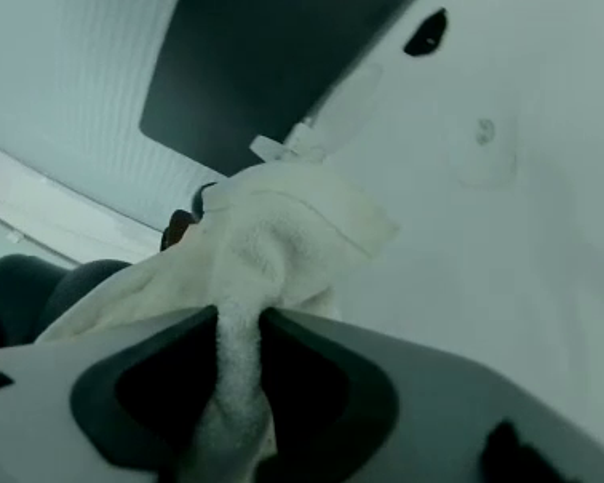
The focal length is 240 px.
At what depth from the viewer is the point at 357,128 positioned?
0.788ft

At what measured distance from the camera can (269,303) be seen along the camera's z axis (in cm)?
10.8

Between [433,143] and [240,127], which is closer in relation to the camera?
[433,143]

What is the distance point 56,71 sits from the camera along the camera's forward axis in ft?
0.765

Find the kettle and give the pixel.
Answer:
(26,296)

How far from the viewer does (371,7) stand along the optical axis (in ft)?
0.677

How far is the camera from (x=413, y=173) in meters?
0.166

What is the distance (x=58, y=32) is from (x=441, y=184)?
23.44 inches

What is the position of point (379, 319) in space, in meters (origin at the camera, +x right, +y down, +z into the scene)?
(0.047, 0.047, 0.150)

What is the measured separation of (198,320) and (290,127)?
0.328 metres

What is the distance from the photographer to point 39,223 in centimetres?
96.0

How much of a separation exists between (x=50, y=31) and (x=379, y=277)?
0.614 meters

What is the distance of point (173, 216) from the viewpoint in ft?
1.478

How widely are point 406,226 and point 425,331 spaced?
65 mm

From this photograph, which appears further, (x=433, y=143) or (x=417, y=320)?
(x=433, y=143)

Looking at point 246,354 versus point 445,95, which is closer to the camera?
point 246,354

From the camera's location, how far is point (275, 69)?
0.872 ft

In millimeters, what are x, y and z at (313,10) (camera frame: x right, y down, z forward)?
(31, -261, 207)
